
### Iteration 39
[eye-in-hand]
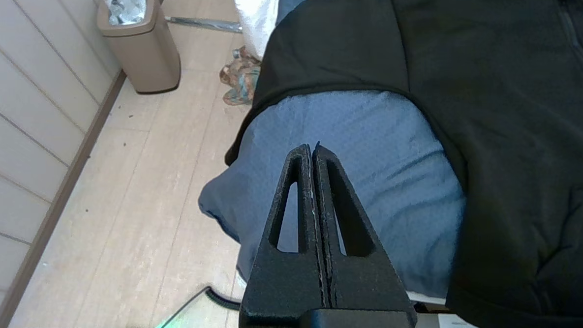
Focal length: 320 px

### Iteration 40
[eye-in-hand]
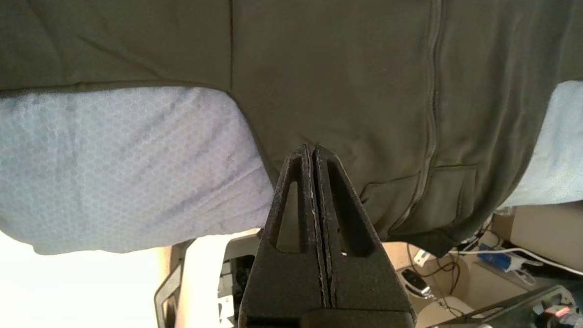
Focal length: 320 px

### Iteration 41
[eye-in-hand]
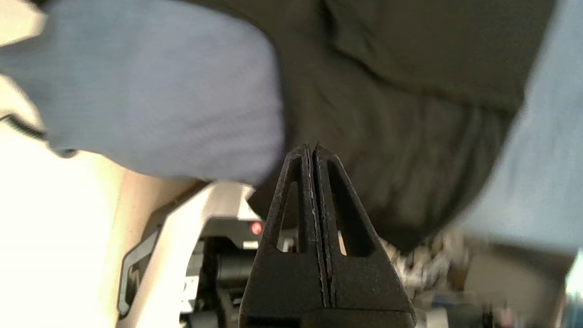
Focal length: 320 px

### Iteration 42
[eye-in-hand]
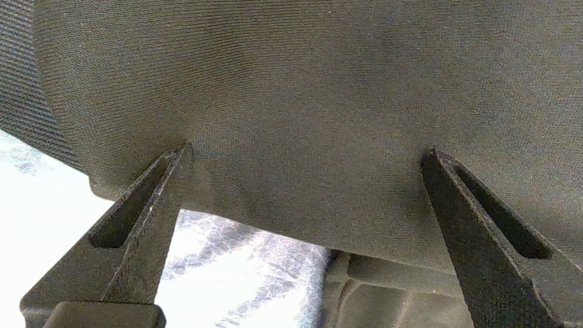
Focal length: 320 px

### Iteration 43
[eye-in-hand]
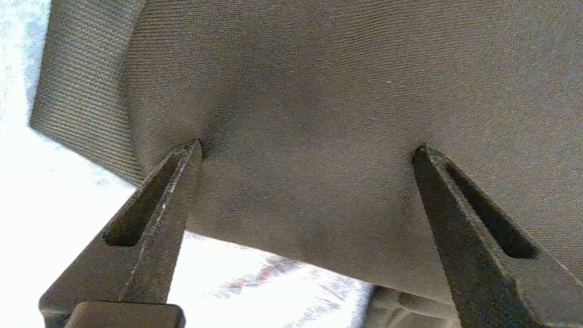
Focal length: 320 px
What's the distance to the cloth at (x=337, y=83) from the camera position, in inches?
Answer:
about 4.8 inches
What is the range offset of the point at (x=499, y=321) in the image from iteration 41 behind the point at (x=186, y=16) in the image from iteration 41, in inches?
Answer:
about 9.0 inches
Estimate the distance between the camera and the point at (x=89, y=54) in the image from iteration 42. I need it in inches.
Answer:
about 4.4 inches
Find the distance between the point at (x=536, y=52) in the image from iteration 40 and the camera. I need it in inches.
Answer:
about 19.9 inches
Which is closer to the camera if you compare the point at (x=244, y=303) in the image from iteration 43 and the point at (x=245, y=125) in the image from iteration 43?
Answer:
the point at (x=245, y=125) in the image from iteration 43
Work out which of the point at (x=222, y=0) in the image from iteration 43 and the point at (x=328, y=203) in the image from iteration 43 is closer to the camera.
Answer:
the point at (x=222, y=0) in the image from iteration 43
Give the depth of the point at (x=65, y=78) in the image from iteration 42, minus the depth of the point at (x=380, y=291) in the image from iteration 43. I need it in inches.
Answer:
-3.1 inches
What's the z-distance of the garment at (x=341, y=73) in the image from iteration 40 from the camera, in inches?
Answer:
about 14.6 inches
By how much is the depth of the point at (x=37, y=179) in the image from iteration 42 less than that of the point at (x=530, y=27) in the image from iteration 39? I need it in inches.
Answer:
14.9 inches
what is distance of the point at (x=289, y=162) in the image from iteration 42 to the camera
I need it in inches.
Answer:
about 5.3 inches
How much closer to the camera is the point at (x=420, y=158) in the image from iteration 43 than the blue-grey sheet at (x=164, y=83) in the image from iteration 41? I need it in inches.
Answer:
9.2 inches
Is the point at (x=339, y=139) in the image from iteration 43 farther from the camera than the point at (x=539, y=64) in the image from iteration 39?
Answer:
no
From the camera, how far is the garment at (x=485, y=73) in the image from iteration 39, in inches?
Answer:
about 18.2 inches
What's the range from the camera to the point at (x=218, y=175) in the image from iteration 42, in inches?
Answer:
about 5.4 inches
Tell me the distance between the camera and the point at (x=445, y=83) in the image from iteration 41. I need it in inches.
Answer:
about 20.7 inches
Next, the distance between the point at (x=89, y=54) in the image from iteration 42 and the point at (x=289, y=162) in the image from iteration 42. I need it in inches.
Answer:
about 3.3 inches
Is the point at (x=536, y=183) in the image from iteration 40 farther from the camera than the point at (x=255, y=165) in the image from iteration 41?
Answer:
yes
